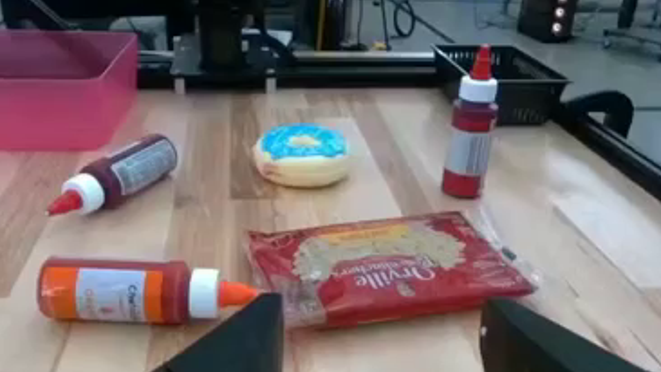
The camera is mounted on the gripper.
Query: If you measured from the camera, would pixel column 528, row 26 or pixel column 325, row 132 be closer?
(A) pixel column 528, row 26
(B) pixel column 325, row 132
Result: B
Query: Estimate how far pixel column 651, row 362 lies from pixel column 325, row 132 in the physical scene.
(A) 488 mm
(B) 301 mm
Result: B
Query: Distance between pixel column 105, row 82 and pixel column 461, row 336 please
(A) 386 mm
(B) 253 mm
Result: A
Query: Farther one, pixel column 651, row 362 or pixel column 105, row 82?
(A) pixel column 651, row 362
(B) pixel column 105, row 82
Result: B
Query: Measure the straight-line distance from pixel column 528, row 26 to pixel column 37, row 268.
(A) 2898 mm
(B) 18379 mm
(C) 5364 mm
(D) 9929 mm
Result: C
